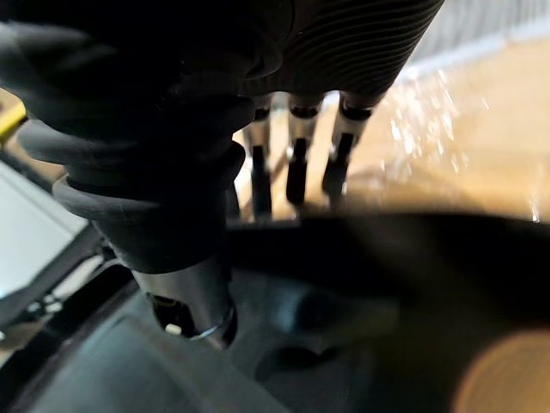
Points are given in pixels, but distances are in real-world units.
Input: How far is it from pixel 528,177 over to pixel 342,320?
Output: 123 mm
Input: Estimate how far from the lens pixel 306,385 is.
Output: 90 mm
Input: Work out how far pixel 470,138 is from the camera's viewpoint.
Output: 165 mm
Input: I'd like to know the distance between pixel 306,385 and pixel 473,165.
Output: 152 mm
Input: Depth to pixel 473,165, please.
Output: 152 mm
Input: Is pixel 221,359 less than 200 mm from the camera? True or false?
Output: true
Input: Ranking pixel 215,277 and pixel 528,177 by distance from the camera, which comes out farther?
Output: pixel 528,177
